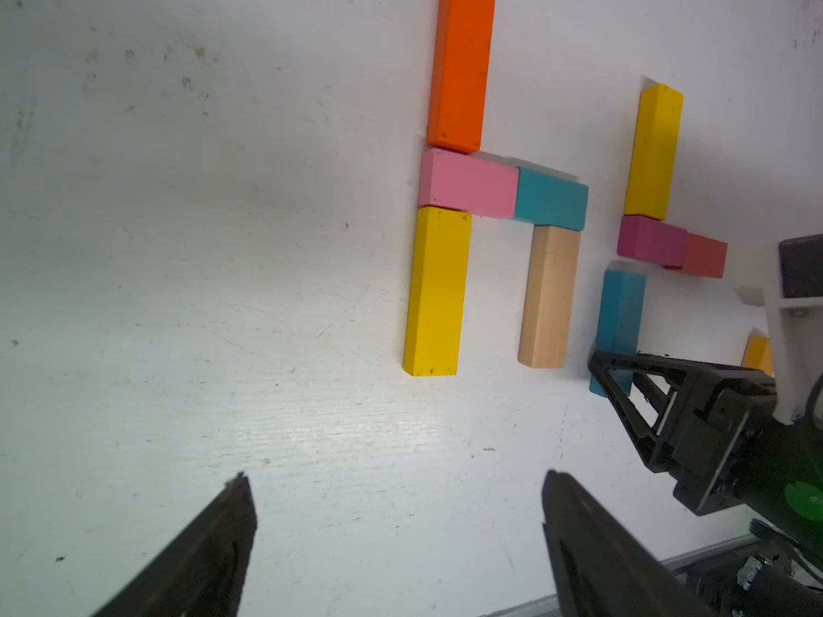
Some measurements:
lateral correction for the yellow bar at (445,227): Right
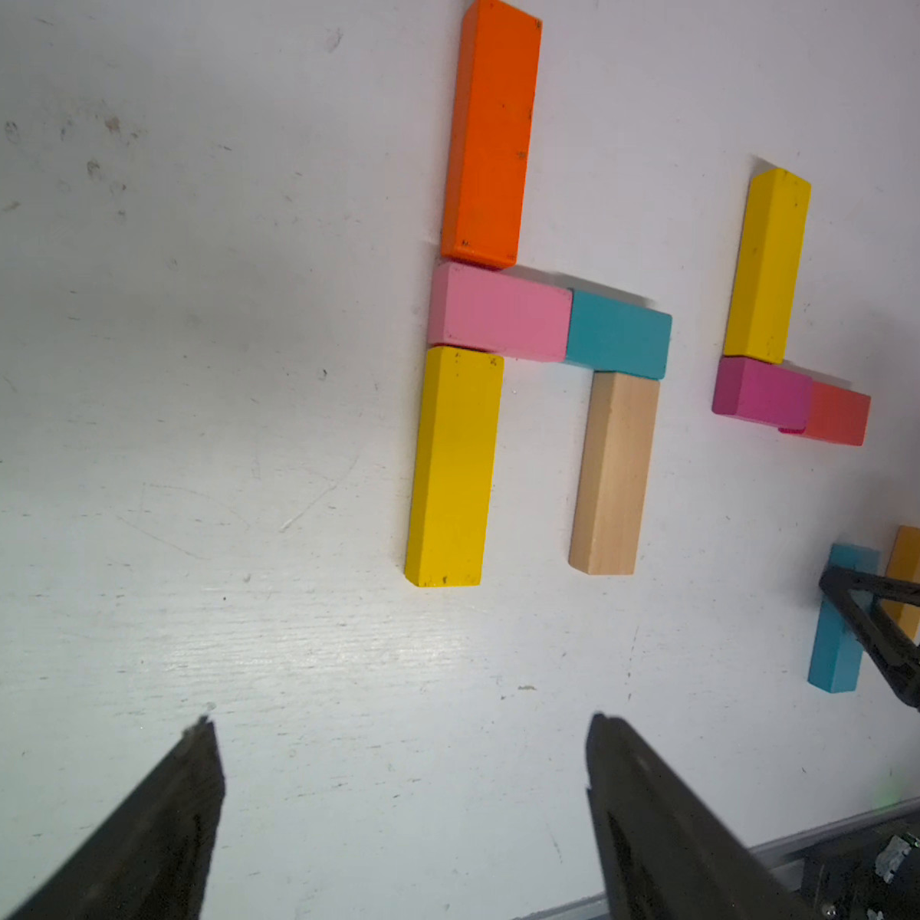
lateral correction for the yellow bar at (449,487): Right
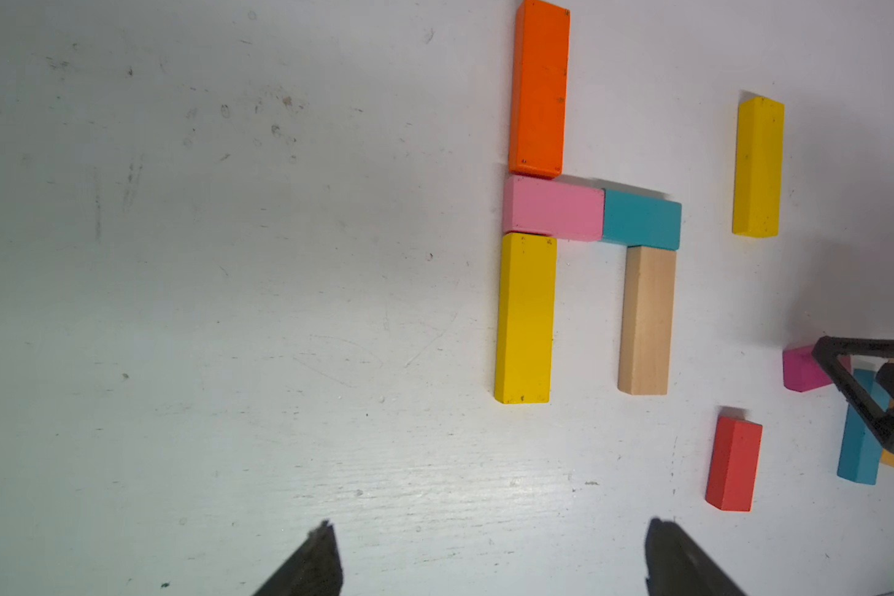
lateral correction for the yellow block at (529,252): Right
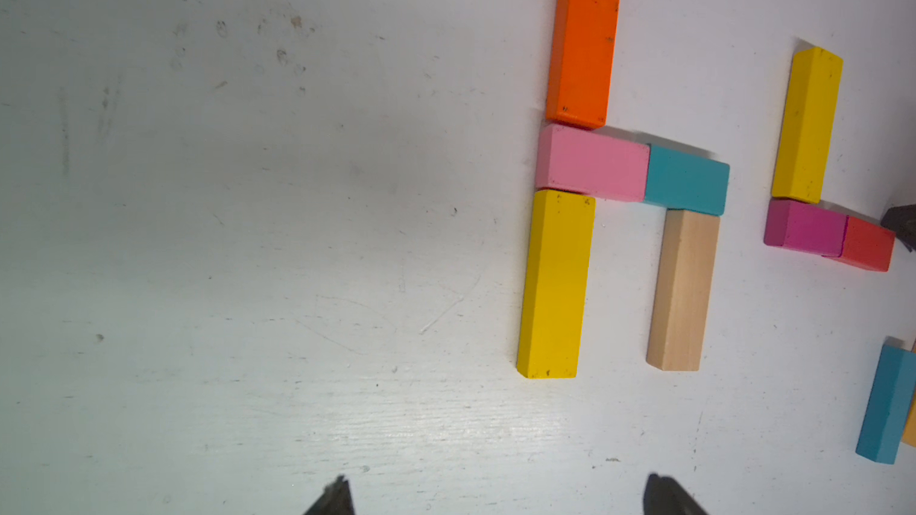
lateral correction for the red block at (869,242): Right
